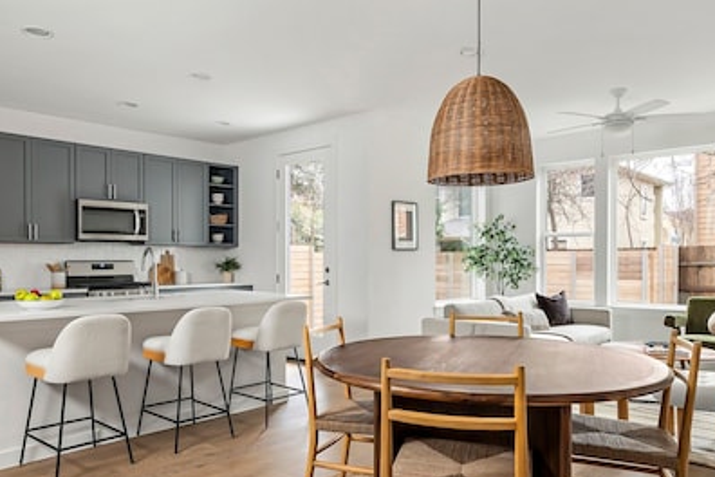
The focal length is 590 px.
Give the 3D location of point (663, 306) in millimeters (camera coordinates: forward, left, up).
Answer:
(6498, -3334, -741)

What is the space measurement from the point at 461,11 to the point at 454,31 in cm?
31

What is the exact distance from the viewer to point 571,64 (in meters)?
4.46

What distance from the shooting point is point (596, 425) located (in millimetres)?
2426

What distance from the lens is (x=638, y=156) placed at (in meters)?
6.65

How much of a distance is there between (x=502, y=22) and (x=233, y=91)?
2394mm

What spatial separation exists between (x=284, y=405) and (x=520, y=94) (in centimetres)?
335

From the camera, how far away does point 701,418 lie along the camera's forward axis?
418 centimetres

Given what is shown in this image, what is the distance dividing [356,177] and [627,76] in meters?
2.54

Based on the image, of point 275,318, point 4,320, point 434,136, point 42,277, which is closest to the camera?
point 434,136

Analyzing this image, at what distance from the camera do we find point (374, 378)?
1941mm

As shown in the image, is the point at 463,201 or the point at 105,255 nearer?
the point at 105,255

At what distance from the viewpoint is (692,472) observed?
321cm

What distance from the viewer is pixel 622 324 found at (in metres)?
6.66

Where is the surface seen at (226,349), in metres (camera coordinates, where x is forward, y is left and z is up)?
(3.72, 0.83, -0.71)

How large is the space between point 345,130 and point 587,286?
3.46 m

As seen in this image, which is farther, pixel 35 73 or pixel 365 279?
pixel 365 279

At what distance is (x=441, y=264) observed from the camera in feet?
24.6

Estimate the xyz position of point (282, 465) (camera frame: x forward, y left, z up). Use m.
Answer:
(3.29, 0.42, -1.28)

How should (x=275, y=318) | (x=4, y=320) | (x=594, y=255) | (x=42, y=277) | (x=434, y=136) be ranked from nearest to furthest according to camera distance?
(x=434, y=136) < (x=4, y=320) < (x=275, y=318) < (x=42, y=277) < (x=594, y=255)

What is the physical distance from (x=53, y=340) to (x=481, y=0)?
3.18 metres

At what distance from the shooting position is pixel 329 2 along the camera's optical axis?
3.34m

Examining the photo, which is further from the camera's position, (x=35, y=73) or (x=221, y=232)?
(x=221, y=232)
